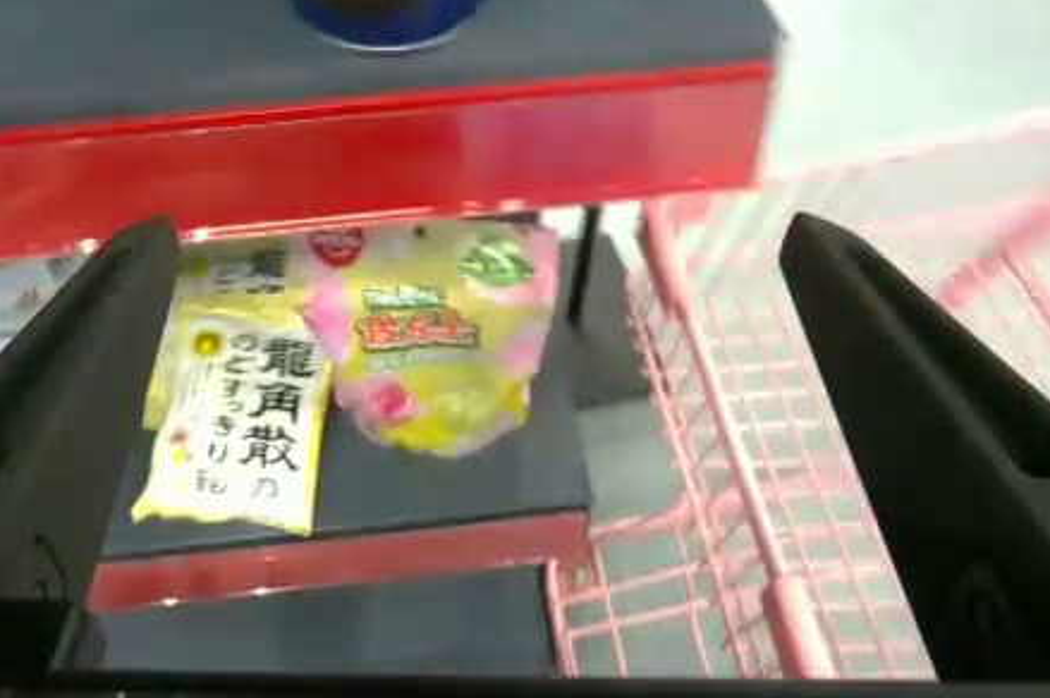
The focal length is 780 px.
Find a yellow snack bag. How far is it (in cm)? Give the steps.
Location: (426, 314)
Edges: (319, 339), (544, 339)
Apparent size = 544 - 319 = 225 px
True size ≈ 15.2 cm
Depth = focal length · true size / apparent size = 780 · 15.2 / 225 = 52.7 cm
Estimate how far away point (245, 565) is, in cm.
59.1
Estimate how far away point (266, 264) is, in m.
0.681
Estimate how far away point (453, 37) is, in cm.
24.3
